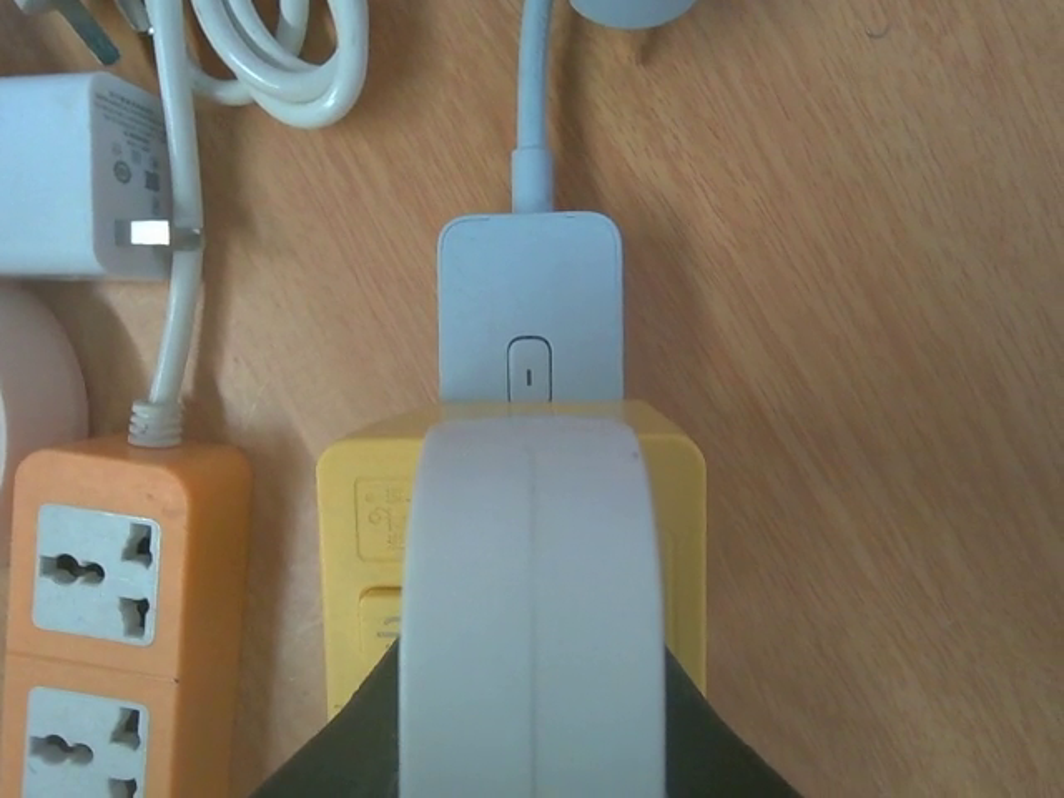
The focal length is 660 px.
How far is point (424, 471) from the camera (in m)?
0.07
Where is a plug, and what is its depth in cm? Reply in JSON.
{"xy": [83, 137], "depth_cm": 15.6}
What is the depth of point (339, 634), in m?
0.10
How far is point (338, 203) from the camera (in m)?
0.18
